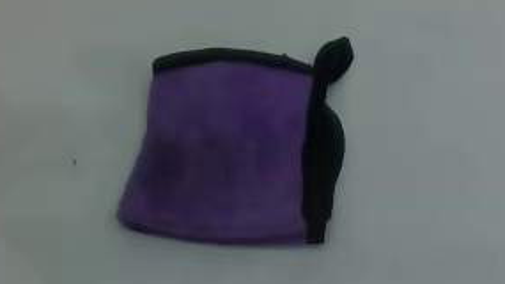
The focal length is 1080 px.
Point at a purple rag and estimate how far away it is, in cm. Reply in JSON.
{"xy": [238, 167], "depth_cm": 58.4}
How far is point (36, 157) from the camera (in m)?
0.602
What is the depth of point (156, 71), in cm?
61.7
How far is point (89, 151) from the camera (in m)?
0.601
